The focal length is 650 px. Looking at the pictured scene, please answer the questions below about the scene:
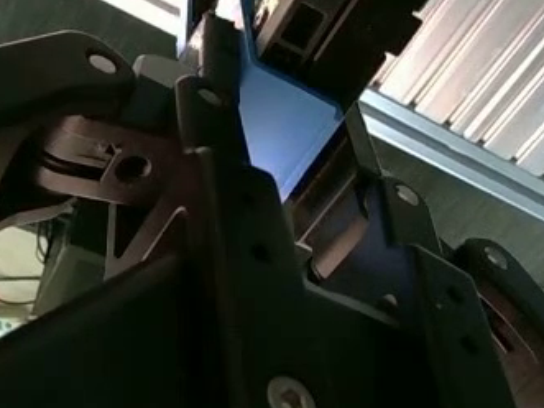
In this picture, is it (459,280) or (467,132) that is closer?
(459,280)

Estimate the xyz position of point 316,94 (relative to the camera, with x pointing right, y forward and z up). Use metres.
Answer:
(0.009, 0.132, 0.022)

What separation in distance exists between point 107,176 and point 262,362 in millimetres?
49

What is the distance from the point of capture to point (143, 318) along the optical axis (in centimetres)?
7.5

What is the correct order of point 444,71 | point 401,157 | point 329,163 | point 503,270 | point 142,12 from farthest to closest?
point 401,157 → point 444,71 → point 142,12 → point 329,163 → point 503,270

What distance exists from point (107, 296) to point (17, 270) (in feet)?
4.944

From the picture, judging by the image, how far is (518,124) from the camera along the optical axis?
58.2cm

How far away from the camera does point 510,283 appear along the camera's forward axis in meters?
0.117

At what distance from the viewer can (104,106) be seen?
10.1cm

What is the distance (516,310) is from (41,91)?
0.084m

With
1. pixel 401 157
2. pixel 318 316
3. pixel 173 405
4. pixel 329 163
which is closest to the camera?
pixel 173 405

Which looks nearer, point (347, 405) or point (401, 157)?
point (347, 405)

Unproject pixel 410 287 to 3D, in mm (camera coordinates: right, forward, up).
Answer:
(20, 98, -12)

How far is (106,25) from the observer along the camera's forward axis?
4.147ft

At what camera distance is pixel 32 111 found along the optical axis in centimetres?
9.0

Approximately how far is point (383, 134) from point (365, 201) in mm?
456

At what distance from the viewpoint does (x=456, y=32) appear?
0.524 meters

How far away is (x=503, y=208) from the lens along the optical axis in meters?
1.685

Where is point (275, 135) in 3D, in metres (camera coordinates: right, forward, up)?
(0.001, 0.135, 0.014)

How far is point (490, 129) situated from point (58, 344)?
56.5 centimetres

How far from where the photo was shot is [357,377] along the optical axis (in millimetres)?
85

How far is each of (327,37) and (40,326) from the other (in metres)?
0.083
